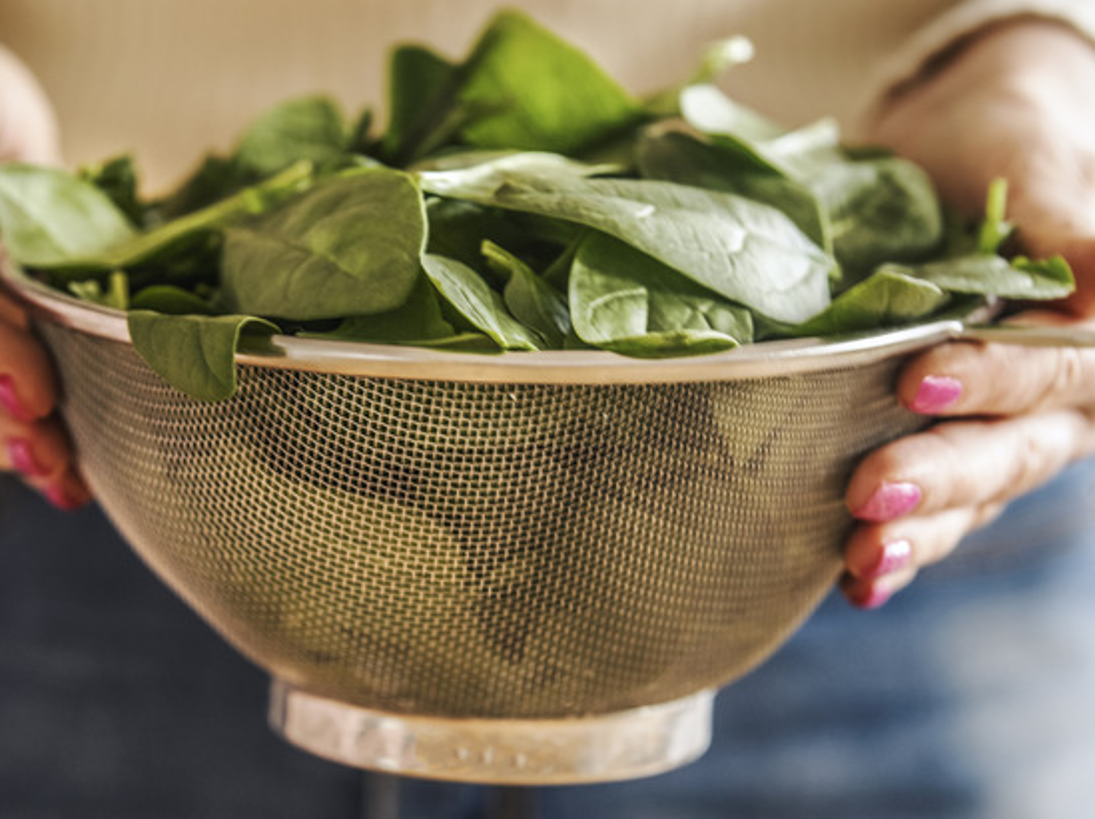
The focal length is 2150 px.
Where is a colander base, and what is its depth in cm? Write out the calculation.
Position in the image: (497, 742)
Edge pixels: (270, 722), (705, 746)
Size in pixels = sqrt((705 - 270)^2 + (746 - 722)^2) = 436 px
Actual size ≈ 10.7 cm
Depth = focal length * actual size / size in pixels = 2150 * 10.7 / 436 = 52.8 cm
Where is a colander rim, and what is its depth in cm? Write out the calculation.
Position in the image: (523, 365)
Edge pixels: (4, 277), (986, 317)
Size in pixels = sqrt((986 - 4)^2 + (317 - 277)^2) = 983 px
Actual size ≈ 20.8 cm
Depth = focal length * actual size / size in pixels = 2150 * 20.8 / 983 = 45.5 cm
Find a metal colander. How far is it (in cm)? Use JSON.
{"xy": [491, 531], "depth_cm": 47.7}
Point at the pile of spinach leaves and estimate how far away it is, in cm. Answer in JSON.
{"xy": [509, 220], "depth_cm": 52.3}
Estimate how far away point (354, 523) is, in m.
0.480
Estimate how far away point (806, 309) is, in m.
0.497
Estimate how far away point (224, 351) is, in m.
0.456
